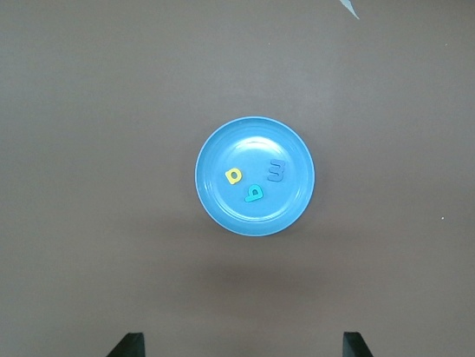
From the wrist camera's point of view, how high or low is the blue plate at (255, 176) relative to the gripper's aim? A rough figure will do.
Up by 9 cm.
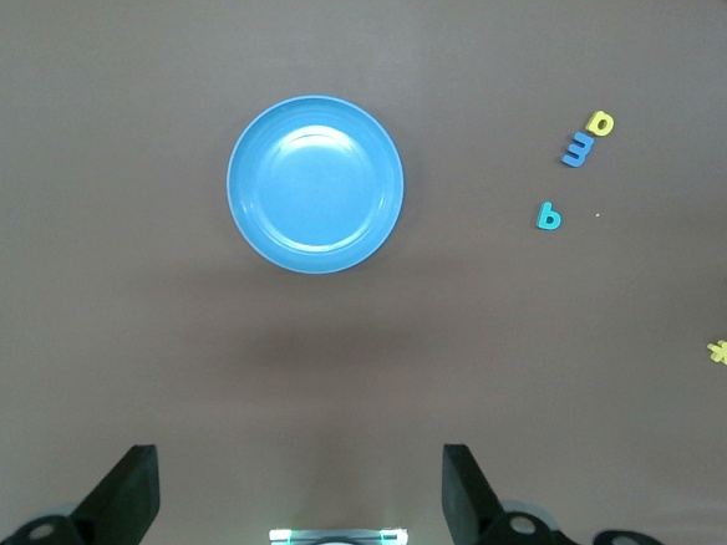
From the wrist camera's point of view, how high or low is the blue plate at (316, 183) relative to the gripper's aim? A rough figure will do.
Up by 13 cm.
